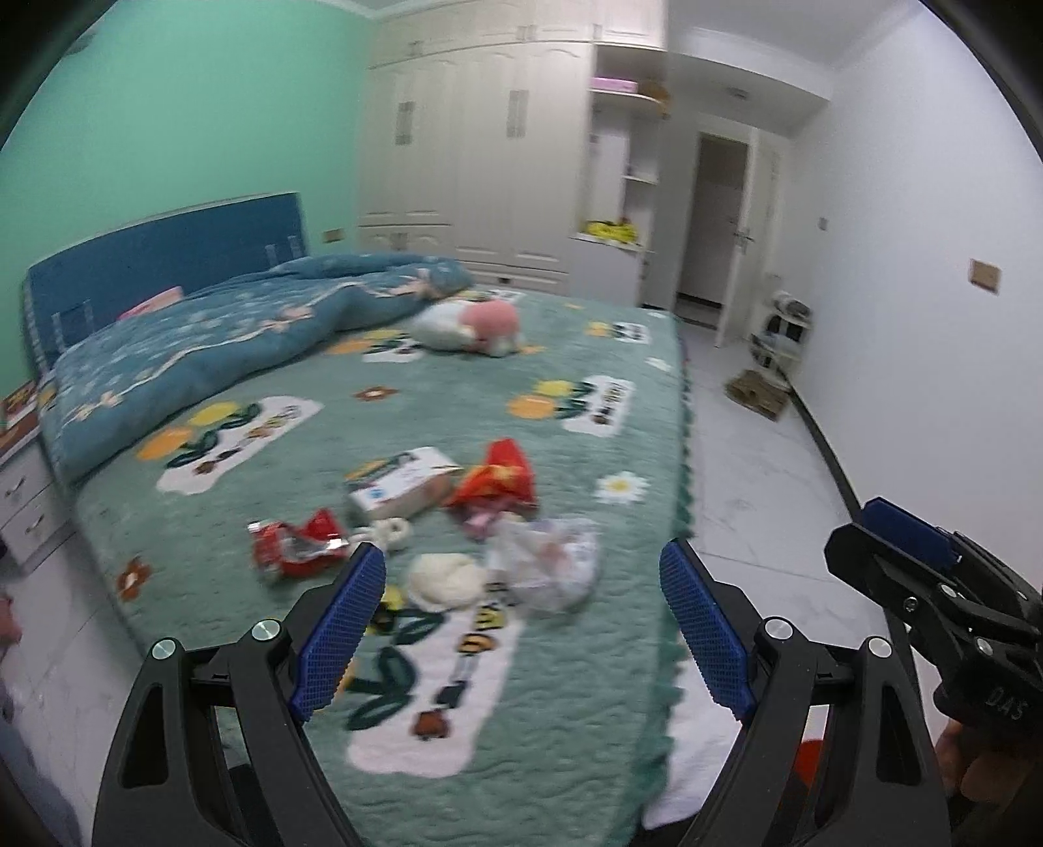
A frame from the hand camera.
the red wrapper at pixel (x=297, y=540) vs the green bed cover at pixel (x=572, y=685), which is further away red wrapper
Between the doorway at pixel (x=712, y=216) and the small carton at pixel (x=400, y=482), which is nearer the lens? small carton
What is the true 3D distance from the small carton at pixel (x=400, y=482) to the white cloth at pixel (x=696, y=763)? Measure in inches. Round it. 33
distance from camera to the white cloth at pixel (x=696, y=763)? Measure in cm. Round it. 60
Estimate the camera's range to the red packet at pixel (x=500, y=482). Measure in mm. 449
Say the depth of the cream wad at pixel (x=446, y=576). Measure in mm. 373
